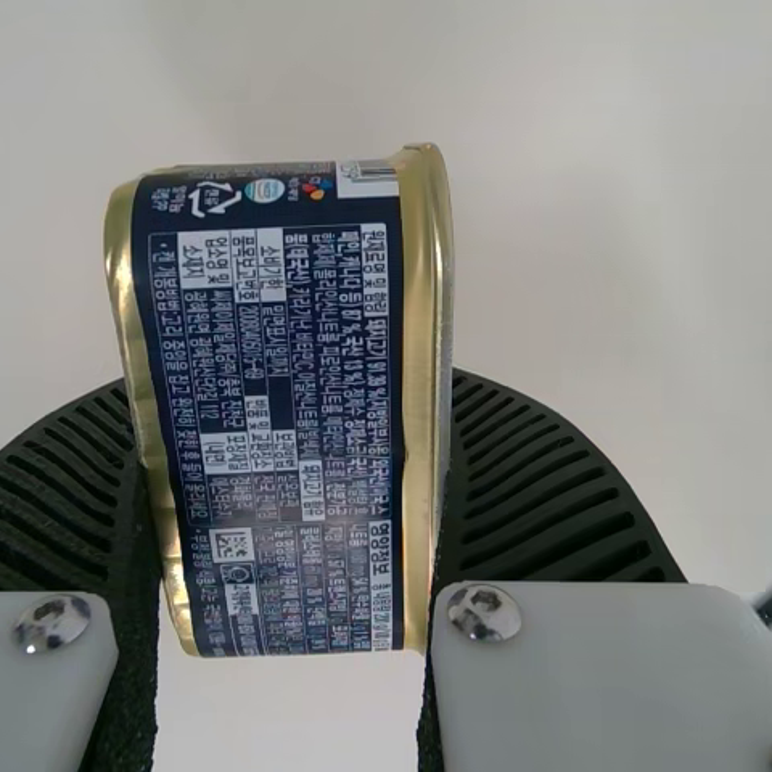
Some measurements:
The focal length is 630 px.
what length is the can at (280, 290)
It's 7.8 cm long.
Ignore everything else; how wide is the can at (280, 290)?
Close to 4.6 cm.
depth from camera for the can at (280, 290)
I'd estimate 8.6 cm.
